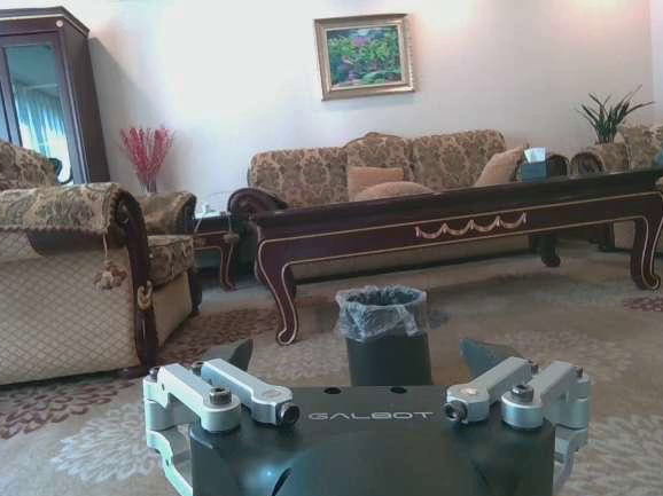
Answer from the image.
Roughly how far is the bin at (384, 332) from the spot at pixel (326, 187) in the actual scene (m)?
2.50
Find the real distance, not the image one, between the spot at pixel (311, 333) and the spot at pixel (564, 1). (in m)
3.89
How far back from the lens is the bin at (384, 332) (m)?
1.12
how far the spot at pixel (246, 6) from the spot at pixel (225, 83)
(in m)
0.65
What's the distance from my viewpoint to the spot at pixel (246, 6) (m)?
3.67
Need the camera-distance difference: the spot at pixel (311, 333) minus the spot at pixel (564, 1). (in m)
-2.06
